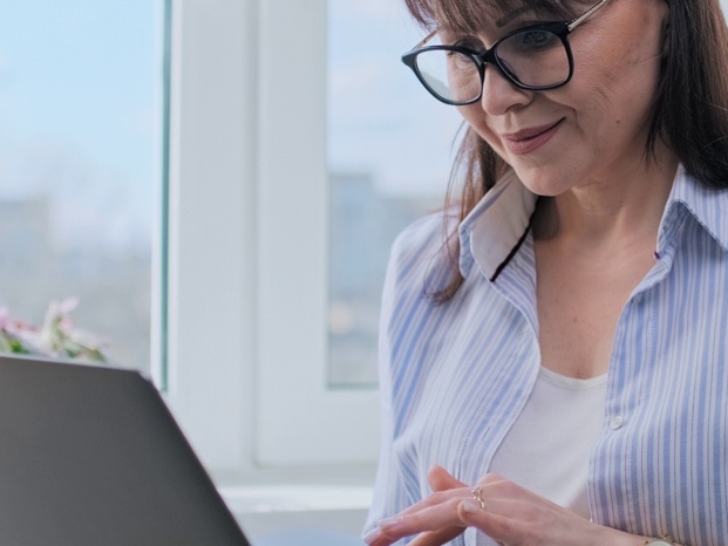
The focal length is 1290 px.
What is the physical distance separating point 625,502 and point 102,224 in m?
0.99

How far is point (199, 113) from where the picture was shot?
1.80 metres

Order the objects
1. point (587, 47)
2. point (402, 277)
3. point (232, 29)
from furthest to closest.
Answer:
point (232, 29) → point (402, 277) → point (587, 47)

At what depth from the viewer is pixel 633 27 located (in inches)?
44.4

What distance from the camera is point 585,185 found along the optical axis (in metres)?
1.27

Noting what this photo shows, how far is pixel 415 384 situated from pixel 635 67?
1.31 feet

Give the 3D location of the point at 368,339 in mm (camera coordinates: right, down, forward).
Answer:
(8, 96, 1888)

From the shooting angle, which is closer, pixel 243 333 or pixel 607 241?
pixel 607 241

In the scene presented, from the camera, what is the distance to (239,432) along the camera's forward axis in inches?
72.0

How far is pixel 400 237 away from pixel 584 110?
0.36 metres

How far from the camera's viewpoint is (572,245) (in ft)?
4.27

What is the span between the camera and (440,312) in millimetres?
1337

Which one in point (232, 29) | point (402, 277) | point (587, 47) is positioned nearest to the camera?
point (587, 47)

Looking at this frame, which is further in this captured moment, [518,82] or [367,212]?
[367,212]

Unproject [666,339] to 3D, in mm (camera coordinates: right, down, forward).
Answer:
(265, 59, 1116)

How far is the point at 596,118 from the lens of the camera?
1.14 meters

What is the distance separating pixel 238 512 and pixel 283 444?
0.27 meters

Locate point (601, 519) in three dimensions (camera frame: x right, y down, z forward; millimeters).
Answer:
(202, 210, 1089)

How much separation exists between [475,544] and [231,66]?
2.85 feet

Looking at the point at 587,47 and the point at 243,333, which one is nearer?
the point at 587,47

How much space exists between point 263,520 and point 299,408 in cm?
29

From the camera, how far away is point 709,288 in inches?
44.0

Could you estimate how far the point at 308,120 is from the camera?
1.83 meters
